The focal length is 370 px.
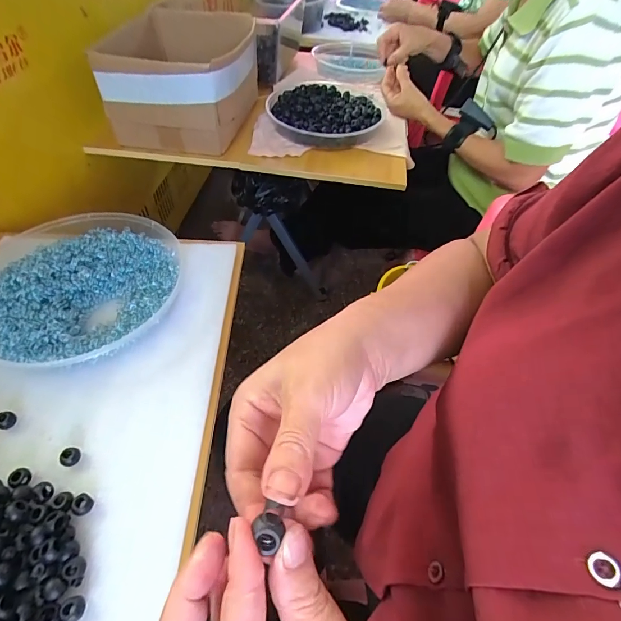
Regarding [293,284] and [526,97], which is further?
[293,284]

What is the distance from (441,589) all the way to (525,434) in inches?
4.76

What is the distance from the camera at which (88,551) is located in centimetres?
29.8

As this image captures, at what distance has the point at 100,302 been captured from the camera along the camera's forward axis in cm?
45.1

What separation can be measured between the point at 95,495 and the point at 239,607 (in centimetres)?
24.3

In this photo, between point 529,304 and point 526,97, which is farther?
point 526,97

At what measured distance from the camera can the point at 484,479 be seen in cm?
21.7

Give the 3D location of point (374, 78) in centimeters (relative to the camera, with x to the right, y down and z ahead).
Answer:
(18.7, -67.9, 107.5)

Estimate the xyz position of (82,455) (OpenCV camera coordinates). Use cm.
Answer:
(-20.8, 13.1, 34.3)

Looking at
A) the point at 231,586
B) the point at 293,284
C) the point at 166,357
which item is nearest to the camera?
the point at 231,586

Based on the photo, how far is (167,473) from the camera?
35.5cm

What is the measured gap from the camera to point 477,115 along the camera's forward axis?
0.84 meters

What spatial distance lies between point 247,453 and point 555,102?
84.6 centimetres

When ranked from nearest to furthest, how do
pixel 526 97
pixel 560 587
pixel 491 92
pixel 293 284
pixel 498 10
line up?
pixel 560 587, pixel 526 97, pixel 491 92, pixel 293 284, pixel 498 10

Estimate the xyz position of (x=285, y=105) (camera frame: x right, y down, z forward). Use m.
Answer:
(-0.056, -0.451, 0.803)

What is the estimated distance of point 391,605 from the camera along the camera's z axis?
307 millimetres

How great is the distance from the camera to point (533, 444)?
0.21 metres

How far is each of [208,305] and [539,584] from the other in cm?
38.1

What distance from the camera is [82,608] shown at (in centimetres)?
27.4

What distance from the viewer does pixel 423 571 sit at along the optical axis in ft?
0.87

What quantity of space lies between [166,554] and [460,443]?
0.25m

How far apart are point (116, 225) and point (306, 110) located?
48.4 centimetres

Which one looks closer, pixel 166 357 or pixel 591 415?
pixel 591 415
